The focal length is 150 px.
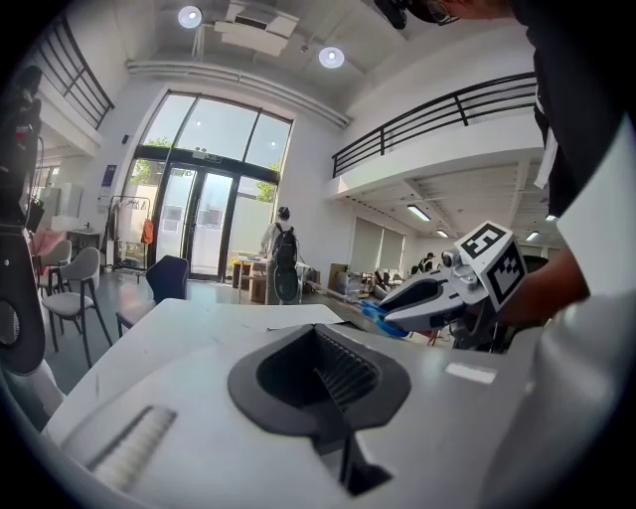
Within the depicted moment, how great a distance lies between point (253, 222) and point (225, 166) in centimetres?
143.4

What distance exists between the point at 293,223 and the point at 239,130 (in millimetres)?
2686

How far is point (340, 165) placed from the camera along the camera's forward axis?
3701mm

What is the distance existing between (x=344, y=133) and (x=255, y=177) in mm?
2907

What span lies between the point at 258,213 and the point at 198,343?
341.5 centimetres

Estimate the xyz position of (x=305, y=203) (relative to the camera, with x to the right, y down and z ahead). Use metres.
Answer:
(-0.235, -1.210, 3.605)

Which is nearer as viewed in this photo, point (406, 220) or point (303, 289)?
point (303, 289)

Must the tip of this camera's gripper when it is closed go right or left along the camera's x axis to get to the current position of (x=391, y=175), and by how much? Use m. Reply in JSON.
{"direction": "right", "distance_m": 1.243}

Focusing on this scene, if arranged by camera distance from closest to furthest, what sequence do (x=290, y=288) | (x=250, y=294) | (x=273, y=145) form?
(x=290, y=288)
(x=250, y=294)
(x=273, y=145)

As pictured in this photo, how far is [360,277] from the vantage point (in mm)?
3969

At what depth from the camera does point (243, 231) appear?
320.8cm

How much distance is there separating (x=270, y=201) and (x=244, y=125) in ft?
6.85

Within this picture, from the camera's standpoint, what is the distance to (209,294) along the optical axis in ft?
7.72

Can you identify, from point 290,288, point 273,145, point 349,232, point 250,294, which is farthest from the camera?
point 349,232

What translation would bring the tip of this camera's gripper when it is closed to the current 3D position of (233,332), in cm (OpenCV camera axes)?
(-25.0, 18.4, 27.0)

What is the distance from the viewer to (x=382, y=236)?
203.60 inches

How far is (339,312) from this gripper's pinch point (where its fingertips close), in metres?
3.01

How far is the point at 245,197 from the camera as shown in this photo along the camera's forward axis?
3155 mm

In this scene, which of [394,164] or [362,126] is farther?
[362,126]

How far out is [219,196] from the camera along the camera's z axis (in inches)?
112.00

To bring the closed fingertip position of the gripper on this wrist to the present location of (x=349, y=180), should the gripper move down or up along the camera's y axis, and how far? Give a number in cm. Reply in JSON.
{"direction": "up", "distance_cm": 159.4}

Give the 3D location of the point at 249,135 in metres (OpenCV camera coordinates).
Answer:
(-1.586, -2.842, 2.951)

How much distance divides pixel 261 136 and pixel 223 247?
113.65 inches

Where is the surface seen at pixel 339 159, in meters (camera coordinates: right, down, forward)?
(0.667, -2.547, 3.719)

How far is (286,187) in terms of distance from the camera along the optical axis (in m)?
3.35

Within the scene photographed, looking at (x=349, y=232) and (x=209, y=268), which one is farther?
(x=349, y=232)

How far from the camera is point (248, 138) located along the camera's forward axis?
9.681 ft
